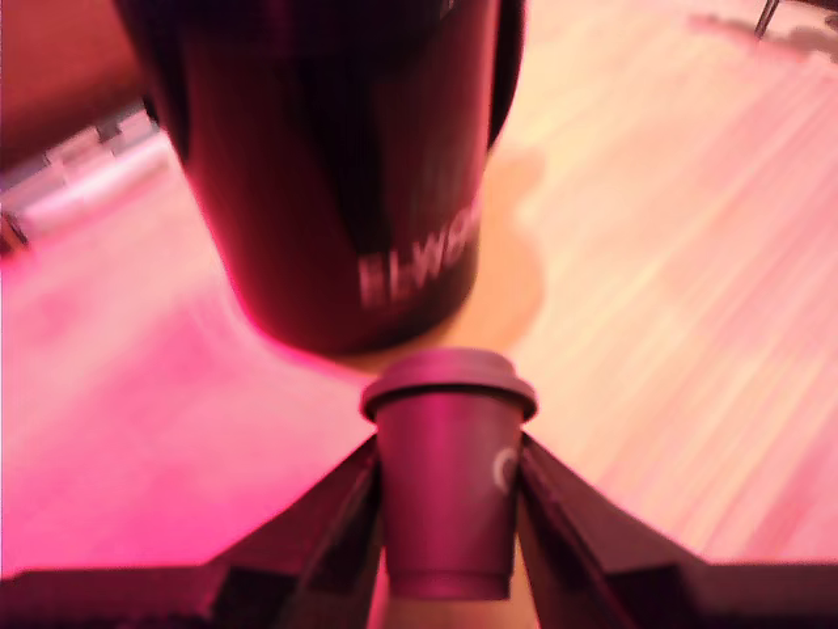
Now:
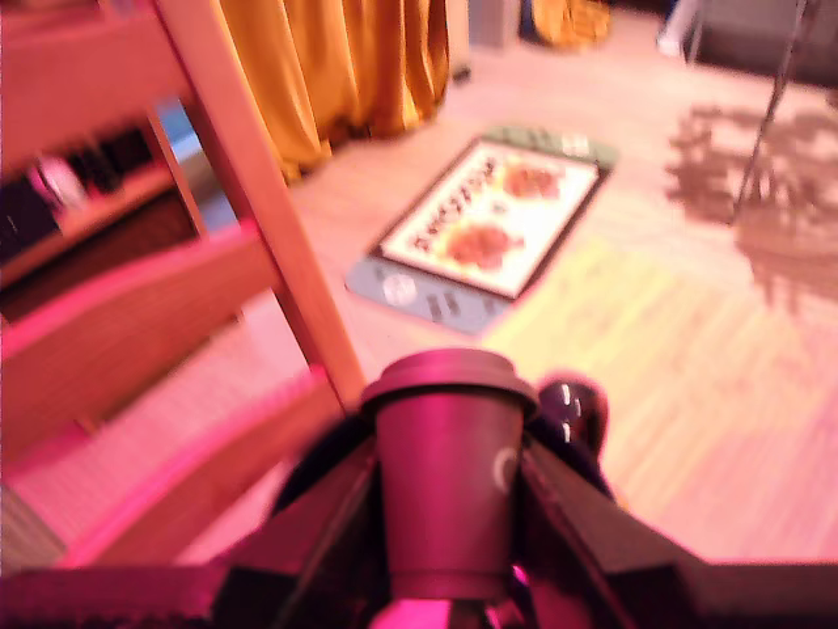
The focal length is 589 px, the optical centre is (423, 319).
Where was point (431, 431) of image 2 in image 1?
moved
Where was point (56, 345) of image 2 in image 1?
out of view
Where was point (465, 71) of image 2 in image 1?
out of view
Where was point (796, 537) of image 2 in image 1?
[707, 191]
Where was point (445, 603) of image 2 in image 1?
moved
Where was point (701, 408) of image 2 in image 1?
[632, 101]
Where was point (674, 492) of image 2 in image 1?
[593, 158]
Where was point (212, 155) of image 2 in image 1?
out of view
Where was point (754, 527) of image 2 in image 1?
[666, 182]
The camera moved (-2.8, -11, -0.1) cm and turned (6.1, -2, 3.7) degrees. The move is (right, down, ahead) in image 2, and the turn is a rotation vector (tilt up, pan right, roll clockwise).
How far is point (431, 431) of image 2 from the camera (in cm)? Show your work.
In image 1: it moved, so can't triangulate
Depth by eye ≈ 10.4 cm
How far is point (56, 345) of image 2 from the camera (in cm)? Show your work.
In image 1: out of view, so can't triangulate
Depth by eye ≈ 31.7 cm
